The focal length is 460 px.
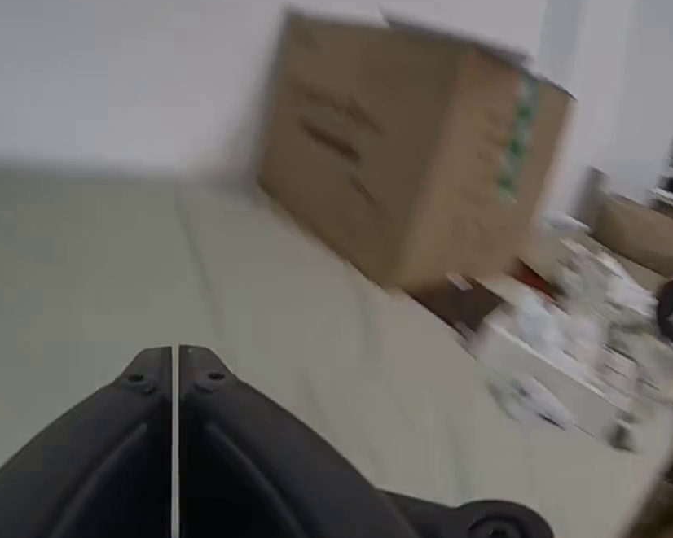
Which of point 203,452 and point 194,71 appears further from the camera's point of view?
point 194,71

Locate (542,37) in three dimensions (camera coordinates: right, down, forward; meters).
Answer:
(1.054, -0.988, 1.943)

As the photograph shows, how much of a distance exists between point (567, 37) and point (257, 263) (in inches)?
85.06

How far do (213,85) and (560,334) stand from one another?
97.9 cm

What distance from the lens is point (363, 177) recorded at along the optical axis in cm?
98.0

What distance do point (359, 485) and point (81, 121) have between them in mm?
1104

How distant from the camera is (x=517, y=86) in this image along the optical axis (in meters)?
0.884

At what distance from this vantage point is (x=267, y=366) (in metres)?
0.606

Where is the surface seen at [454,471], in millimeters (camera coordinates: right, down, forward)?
(157, 248, 546)

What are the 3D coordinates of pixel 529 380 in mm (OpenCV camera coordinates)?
(314, 184, 718)

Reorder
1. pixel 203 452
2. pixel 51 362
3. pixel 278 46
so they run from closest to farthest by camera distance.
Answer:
1. pixel 203 452
2. pixel 51 362
3. pixel 278 46

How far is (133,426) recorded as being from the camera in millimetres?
77

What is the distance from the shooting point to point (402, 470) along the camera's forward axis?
0.522 metres

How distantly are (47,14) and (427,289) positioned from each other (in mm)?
1025

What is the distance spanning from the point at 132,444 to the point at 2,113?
1066mm

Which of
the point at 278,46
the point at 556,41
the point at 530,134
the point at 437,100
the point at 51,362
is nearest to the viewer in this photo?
the point at 51,362

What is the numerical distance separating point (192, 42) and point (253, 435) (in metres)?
1.132

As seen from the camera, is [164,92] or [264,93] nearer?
[164,92]

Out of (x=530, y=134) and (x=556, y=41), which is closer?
(x=530, y=134)

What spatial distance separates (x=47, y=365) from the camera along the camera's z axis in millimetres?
444

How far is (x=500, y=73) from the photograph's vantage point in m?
0.831

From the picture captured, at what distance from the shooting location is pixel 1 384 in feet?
1.282

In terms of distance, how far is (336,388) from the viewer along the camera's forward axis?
617 mm
